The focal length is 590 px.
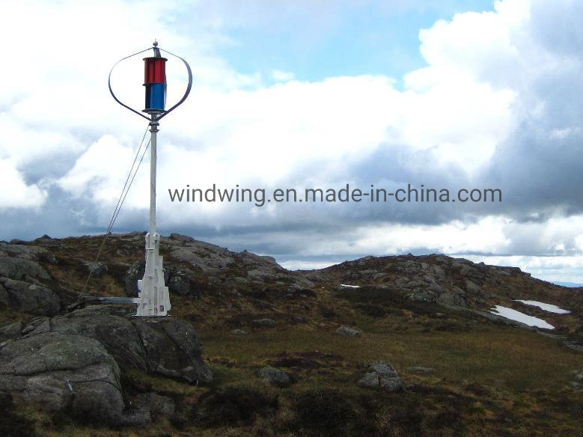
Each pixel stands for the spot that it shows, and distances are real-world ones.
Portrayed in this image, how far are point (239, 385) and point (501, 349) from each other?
25792 mm

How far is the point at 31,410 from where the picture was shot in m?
22.1

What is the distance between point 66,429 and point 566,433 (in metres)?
22.0

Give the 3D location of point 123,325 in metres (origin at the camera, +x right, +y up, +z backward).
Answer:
(-8.21, -5.27, -30.18)

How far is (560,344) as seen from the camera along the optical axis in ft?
169

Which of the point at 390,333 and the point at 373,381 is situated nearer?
the point at 373,381

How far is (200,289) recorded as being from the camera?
6209 cm

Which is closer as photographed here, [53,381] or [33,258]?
[53,381]

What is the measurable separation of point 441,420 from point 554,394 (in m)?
9.45

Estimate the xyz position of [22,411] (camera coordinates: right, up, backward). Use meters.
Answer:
(-9.41, -6.78, -22.02)

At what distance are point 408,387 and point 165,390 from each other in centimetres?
1351

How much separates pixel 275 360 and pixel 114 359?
12626 mm

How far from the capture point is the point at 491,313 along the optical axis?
69.1m

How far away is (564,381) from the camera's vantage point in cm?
3667

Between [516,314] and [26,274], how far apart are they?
5669 cm

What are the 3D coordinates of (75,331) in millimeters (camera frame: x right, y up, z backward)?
(-9924, -5208, -28628)

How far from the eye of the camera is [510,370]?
39925 mm

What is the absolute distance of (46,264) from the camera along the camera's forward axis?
60907 millimetres

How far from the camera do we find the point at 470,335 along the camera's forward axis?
175 ft

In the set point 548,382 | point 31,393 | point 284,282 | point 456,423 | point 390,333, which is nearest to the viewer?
point 31,393

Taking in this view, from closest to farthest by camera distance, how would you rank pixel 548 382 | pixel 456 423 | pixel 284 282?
pixel 456 423 < pixel 548 382 < pixel 284 282

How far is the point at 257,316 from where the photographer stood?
5514 centimetres

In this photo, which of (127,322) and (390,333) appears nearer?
(127,322)
